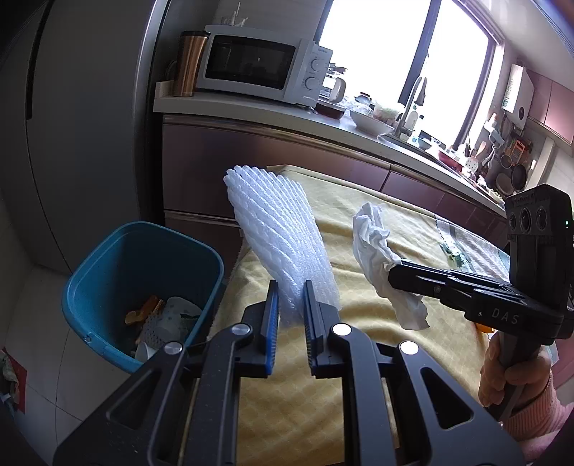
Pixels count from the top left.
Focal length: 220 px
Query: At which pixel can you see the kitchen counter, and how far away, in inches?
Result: (287,118), 21.0 inches
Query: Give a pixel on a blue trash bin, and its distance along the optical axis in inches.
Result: (143,286), 13.2 inches
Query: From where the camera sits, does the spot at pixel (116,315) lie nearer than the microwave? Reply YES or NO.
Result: YES
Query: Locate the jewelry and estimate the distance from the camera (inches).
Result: I can't spot any jewelry.
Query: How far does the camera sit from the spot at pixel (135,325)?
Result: approximately 12.2 inches
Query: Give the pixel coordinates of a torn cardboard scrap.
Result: The camera can't see the torn cardboard scrap from here.
